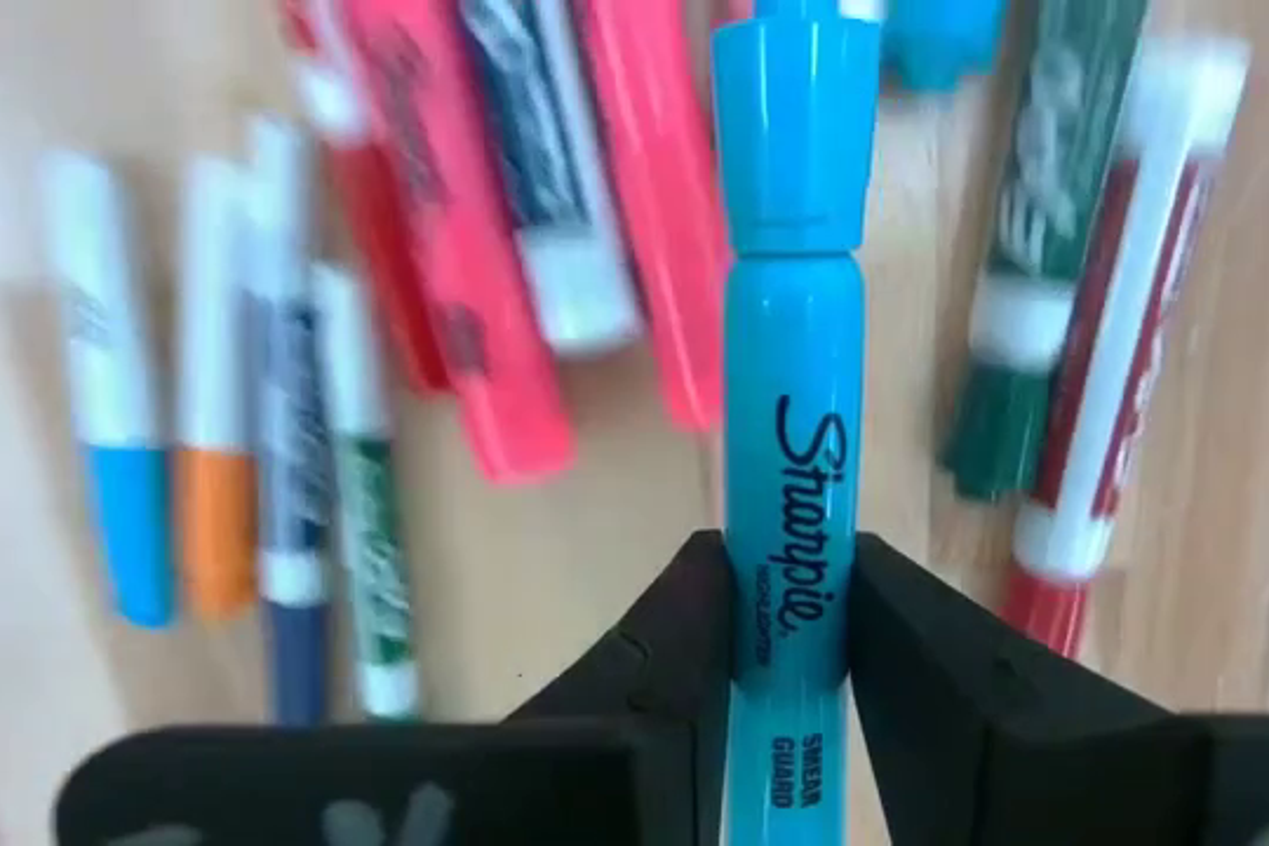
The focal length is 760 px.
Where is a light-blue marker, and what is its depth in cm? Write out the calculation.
Location: (795, 306)
Opposite edges: (724, 423), (861, 423)
Span in the image = 861 - 724 = 137 px
Real span: about 1.6 cm
Distance = focal length * real span / span in the image = 760 * 1.6 / 137 = 8.9 cm
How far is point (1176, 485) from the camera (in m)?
0.157
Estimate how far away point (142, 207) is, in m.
0.137
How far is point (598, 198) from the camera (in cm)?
12.4
